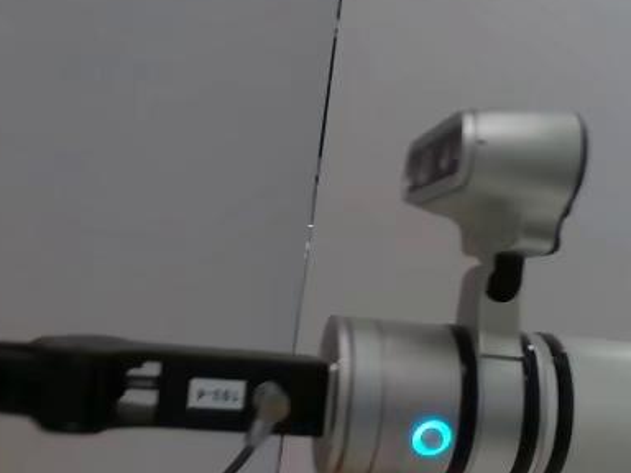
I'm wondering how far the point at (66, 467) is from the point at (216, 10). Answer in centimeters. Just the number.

31.4

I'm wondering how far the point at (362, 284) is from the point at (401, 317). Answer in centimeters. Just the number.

4.3

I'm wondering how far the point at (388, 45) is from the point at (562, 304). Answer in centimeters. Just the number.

25.9

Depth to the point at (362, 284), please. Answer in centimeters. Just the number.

81.3

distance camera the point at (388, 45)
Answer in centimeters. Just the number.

83.3

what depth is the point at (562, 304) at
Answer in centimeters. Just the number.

75.2

